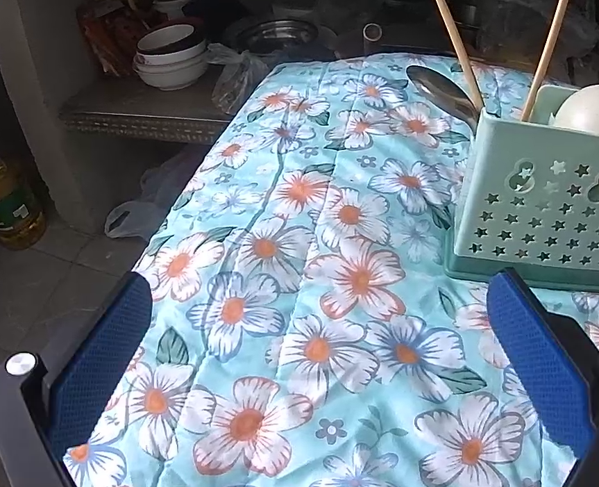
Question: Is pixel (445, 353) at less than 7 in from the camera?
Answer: no

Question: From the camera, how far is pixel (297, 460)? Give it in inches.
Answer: Pixel (297, 460) appears at a camera distance of 8.9 in.

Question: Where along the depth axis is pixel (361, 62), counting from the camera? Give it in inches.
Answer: Relative to the camera, pixel (361, 62) sits at a depth of 20.5 in.

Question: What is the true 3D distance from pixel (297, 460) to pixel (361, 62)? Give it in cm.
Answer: Pixel (297, 460) and pixel (361, 62) sit about 47.5 cm from each other.

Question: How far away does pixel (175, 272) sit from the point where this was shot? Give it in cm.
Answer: Looking through the camera, pixel (175, 272) is about 31.9 cm away.

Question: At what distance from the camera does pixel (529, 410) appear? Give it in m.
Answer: The range from the camera to pixel (529, 410) is 0.231 m.

